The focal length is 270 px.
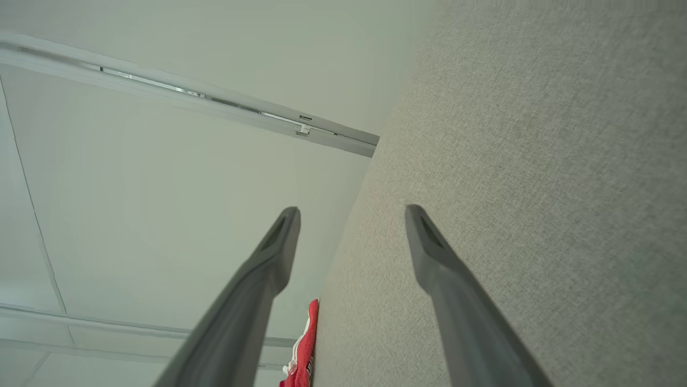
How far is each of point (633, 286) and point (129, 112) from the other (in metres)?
0.913

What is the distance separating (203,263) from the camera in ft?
3.019

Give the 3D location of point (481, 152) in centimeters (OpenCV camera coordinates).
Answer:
(10.4, -3.0, 20.1)

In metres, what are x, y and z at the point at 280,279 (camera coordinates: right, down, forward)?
(-0.021, 0.028, 0.085)

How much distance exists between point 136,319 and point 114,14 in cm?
105.6

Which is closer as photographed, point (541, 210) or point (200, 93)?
point (541, 210)

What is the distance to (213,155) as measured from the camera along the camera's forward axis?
0.742m

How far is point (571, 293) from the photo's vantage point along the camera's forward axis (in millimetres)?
129

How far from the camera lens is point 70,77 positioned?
0.600 m

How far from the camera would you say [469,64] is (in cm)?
24.0

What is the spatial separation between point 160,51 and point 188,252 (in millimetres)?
616

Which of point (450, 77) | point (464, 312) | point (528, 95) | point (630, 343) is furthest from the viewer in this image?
point (450, 77)

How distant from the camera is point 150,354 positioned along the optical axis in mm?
1104

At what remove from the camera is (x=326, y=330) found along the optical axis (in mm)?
468

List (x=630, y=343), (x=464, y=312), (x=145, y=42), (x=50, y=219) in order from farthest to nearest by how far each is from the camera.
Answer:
1. (x=50, y=219)
2. (x=145, y=42)
3. (x=630, y=343)
4. (x=464, y=312)

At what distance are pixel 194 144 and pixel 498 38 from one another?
743mm

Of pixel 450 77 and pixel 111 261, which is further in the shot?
pixel 111 261

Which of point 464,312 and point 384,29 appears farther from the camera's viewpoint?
point 384,29

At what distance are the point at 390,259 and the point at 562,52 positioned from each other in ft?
0.739

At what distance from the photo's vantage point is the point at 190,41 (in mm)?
616

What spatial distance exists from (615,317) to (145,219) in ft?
3.369

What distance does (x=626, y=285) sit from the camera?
0.362 feet

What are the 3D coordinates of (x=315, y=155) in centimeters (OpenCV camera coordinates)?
(-8.5, -10.5, 77.1)
